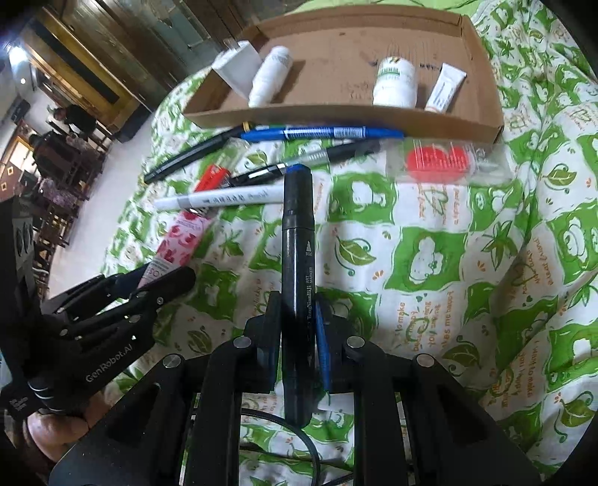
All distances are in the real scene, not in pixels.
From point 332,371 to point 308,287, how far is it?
4.7cm

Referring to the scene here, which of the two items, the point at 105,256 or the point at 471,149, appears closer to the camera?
the point at 471,149

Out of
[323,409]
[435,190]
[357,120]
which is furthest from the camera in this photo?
[357,120]

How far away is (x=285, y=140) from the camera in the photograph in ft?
0.60

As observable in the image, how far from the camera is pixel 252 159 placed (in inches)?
7.39

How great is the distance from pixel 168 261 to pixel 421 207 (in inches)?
7.10

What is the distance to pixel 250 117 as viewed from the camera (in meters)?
0.19

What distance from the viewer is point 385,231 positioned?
0.13 metres

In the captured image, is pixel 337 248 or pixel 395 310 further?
pixel 337 248

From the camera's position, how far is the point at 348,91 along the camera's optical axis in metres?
0.17

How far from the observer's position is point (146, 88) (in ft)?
5.03

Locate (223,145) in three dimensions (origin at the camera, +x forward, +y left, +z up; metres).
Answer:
(0.205, 0.072, 0.098)

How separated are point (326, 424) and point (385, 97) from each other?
0.693 feet

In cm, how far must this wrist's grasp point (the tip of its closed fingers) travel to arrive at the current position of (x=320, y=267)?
2.8

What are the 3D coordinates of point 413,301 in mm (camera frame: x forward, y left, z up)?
(110, -62, -30)

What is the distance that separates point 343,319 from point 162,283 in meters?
0.12

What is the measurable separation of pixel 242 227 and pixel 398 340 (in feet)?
0.43

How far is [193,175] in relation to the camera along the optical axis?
20.9 cm

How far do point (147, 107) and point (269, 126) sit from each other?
2.76 metres

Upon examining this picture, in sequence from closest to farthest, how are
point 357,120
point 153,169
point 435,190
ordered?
point 435,190, point 357,120, point 153,169

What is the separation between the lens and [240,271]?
15.7 centimetres

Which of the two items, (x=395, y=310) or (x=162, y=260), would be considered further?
(x=162, y=260)

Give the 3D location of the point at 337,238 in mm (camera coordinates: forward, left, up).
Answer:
(139, -25, 4)

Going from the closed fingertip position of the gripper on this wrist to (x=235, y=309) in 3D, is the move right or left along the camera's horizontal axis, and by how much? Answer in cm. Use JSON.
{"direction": "left", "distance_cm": 4.3}

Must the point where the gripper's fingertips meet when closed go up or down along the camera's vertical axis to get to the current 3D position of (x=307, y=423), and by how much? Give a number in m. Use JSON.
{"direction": "down", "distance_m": 0.060}

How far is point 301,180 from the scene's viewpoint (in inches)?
4.55

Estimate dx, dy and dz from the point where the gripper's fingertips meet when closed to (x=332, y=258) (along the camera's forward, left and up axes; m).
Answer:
(0.008, -0.021, 0.029)
